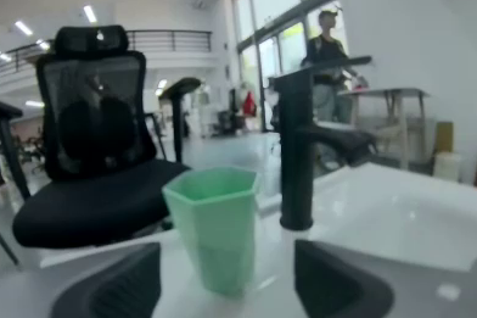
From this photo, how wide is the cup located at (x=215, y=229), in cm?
around 5.3 centimetres
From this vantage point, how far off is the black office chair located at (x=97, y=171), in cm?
around 65.8 centimetres
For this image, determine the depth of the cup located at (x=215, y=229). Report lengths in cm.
around 10.9 centimetres
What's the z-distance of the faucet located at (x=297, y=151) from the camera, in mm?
around 177 millimetres
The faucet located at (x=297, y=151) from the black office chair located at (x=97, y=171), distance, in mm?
around 769 millimetres
